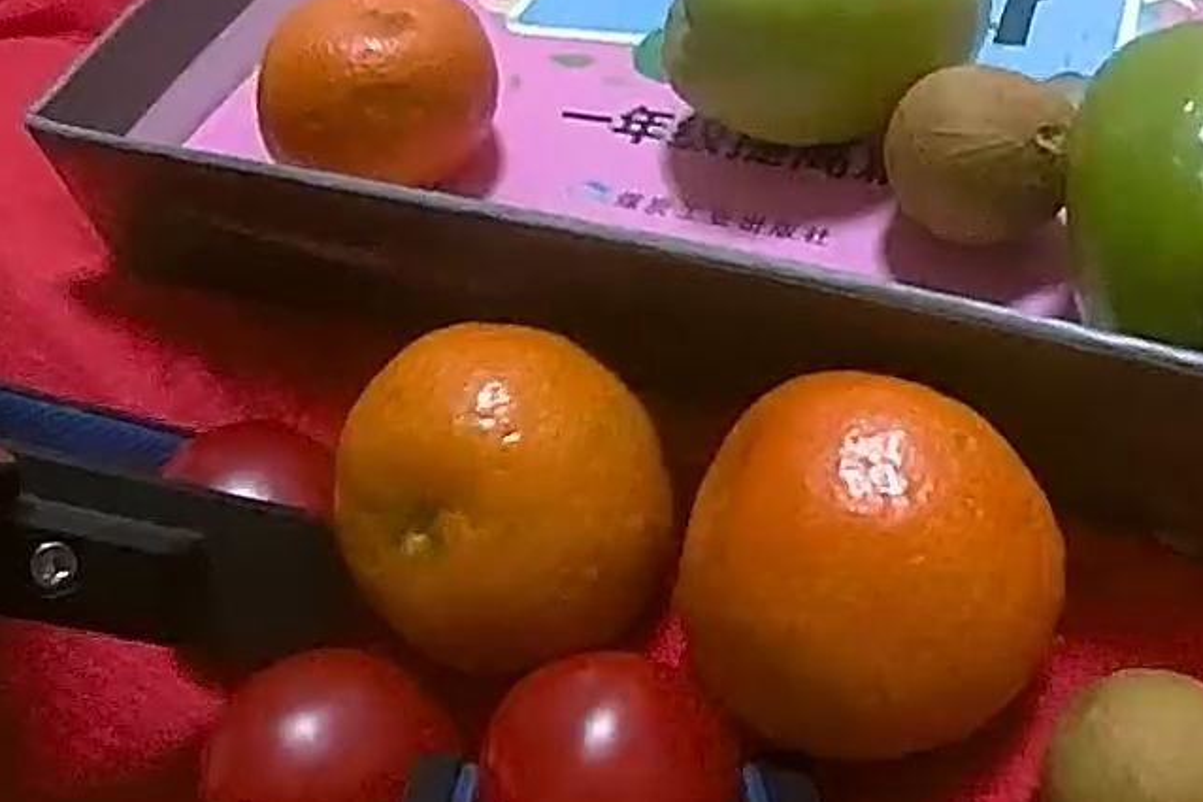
To group a napkin with the orange at <875, 568>, which side of the photo, right or left, should it be placed on? Answer: right
After releasing the smaller red tomato at <604, 799>, which way in the camera image should the wrist move to get to the orange at <875, 568>, left or right? Answer: right
With y measured upward from the image's bottom edge, is the y of the smaller red tomato at <604, 799> greater than the y of the orange at <875, 568>? Answer: no
If you crop this photo a little at a time from the top edge, which of the smaller red tomato at <604, 799> or the orange at <875, 568> gets cut off first? Answer: the orange
